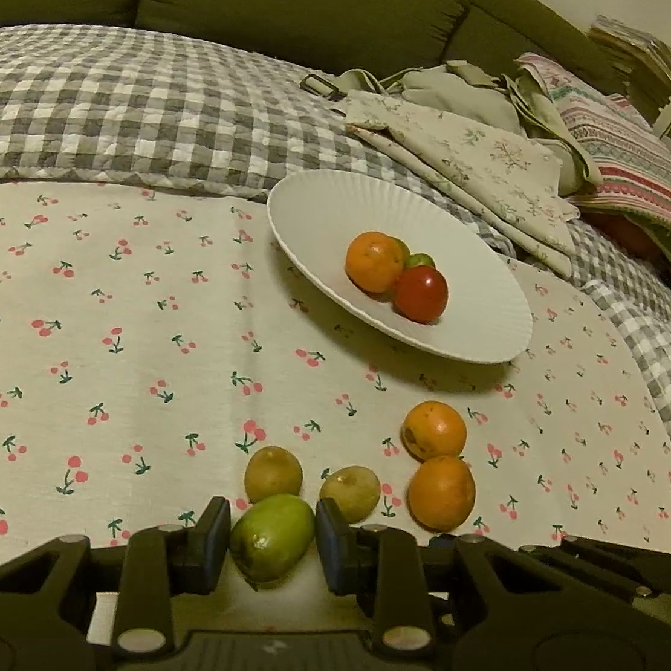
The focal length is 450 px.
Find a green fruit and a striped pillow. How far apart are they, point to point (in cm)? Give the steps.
Green fruit: at (271, 537), depth ~ 14.9 cm
Striped pillow: at (613, 147), depth ~ 45.3 cm
Offset in the image plane ~ 67.6 cm
Depth offset = 45.3 - 14.9 = 30.4 cm
Total distance = sqrt(offset in the image plane**2 + depth offset**2) = sqrt(67.6**2 + 30.4**2) = 74.1 cm
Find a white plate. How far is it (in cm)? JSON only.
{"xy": [317, 212], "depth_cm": 31.9}
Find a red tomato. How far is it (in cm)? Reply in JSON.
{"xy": [418, 291], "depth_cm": 27.7}
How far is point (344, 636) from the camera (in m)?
0.063
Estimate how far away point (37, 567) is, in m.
0.083
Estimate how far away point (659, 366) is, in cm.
33.9
